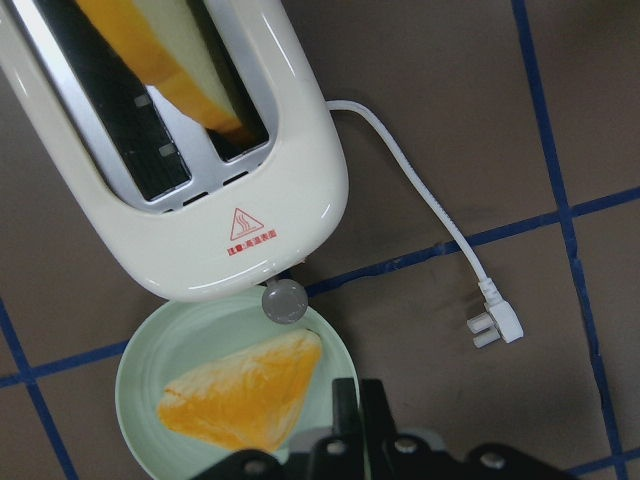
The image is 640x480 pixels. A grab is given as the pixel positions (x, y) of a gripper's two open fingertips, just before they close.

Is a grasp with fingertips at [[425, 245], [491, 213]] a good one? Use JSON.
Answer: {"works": false, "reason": "slips"}

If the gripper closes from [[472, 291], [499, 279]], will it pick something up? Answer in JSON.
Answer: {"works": true}

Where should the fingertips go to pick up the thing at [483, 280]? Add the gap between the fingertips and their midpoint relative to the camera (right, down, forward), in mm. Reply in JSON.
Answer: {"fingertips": [[466, 292], [505, 277]], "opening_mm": 35, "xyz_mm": [133, 40, 383]}

